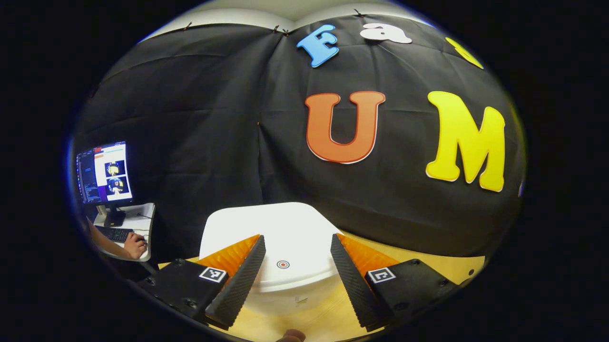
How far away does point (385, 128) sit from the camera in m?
0.41

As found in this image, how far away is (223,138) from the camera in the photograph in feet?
2.07

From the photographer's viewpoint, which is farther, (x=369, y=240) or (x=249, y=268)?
(x=369, y=240)

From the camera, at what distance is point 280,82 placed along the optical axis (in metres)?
0.63

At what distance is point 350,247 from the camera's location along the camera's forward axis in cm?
11.7

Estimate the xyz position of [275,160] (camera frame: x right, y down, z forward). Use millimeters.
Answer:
(-131, -81, 696)

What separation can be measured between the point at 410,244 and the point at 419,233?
5.7 cm

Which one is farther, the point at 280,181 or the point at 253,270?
the point at 280,181

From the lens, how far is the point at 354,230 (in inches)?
20.13

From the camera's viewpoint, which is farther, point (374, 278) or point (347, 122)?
point (347, 122)

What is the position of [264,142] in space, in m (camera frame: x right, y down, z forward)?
(-0.194, -0.186, 0.723)

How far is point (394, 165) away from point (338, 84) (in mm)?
392

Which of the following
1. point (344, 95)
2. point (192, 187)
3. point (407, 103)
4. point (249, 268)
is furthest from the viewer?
point (192, 187)

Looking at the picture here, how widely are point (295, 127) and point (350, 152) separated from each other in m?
0.27

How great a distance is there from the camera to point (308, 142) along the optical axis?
1.903 ft

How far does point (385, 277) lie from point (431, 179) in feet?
1.42

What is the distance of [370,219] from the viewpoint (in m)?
0.47

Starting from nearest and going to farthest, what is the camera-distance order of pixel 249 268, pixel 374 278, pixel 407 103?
pixel 374 278 < pixel 249 268 < pixel 407 103

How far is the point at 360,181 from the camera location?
0.48 m

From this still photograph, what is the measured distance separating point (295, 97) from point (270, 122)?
0.610ft

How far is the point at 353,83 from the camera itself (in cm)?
43.8

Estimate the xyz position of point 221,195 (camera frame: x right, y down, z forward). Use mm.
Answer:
(-404, 112, 669)

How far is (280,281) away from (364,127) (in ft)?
1.63
